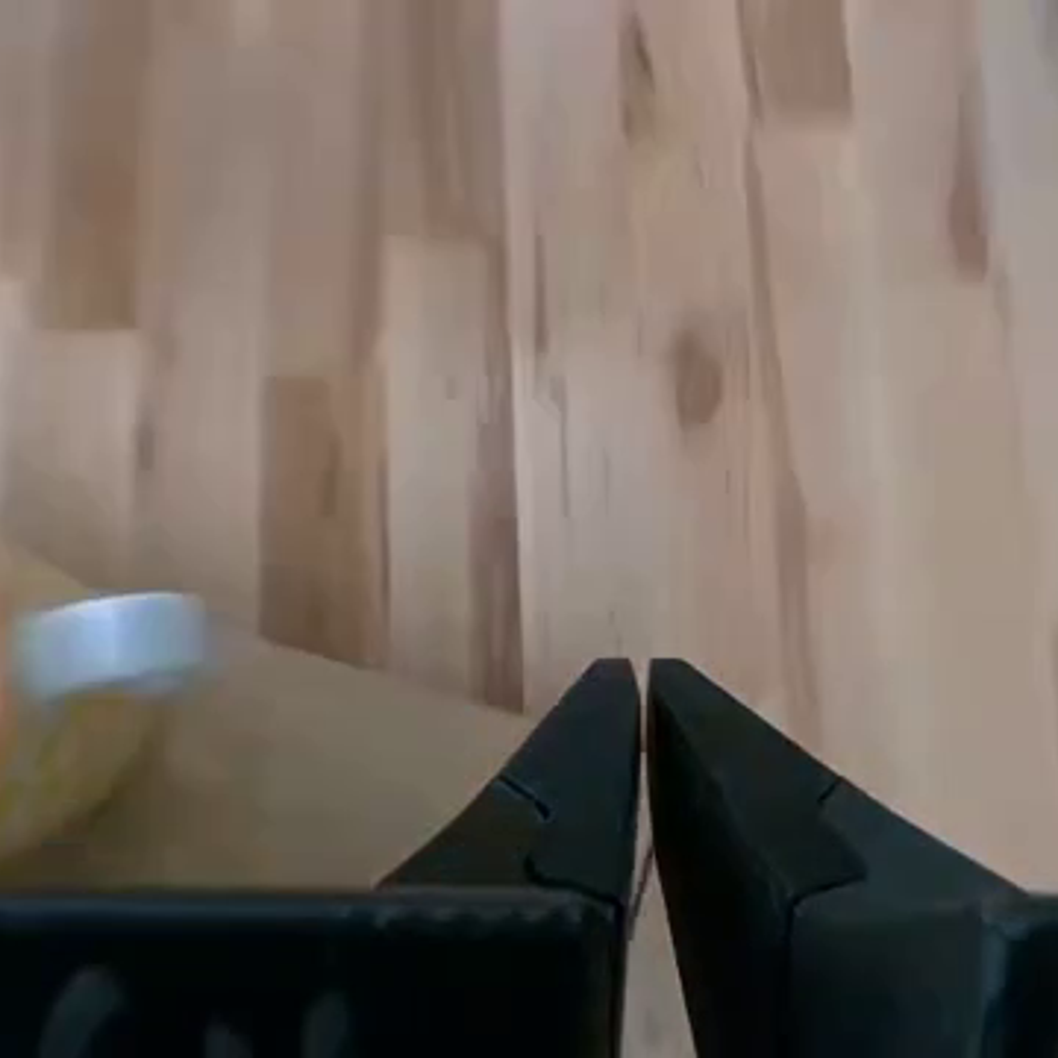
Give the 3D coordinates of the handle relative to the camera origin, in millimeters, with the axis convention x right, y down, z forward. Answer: [-84, 20, 181]
